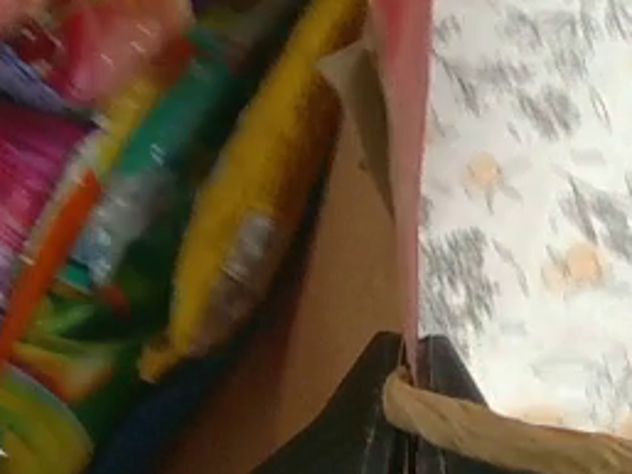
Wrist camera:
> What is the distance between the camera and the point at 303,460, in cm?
~9.6 cm
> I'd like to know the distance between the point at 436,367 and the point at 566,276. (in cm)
~21.3 cm
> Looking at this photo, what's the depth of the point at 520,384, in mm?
~325 mm
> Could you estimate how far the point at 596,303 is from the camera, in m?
~0.325 m
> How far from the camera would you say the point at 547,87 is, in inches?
~13.2 in
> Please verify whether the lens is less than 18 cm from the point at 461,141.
no
